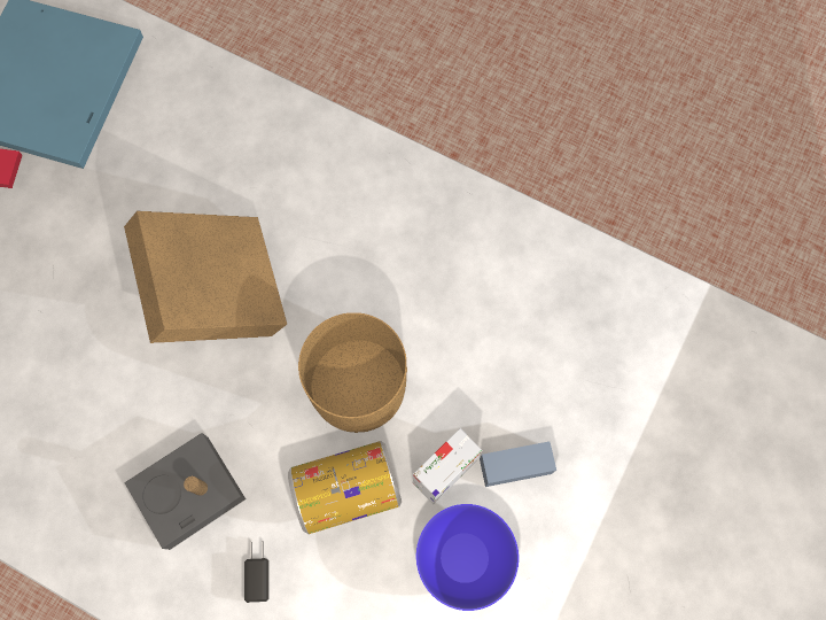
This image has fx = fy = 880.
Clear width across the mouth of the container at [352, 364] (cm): 11.2
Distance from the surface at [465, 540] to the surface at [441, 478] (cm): 10.6
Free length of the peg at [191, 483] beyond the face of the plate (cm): 4.2
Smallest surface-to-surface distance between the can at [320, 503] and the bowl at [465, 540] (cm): 3.6
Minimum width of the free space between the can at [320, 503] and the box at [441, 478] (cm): 1.8
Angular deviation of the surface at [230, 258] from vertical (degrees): 51
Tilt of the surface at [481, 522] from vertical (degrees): 37
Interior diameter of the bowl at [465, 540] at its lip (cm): 10.5
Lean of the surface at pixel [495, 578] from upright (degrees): 41
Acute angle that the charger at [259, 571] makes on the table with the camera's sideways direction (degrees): 87
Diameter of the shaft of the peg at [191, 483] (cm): 1.6
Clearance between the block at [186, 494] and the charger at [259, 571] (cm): 4.4
